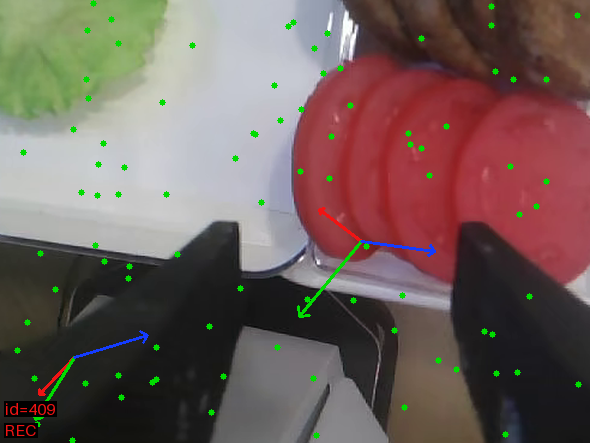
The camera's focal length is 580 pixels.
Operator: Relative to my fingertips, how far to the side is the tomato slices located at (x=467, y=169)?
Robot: right: 4.7 cm
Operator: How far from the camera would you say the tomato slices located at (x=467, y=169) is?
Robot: around 22.7 cm
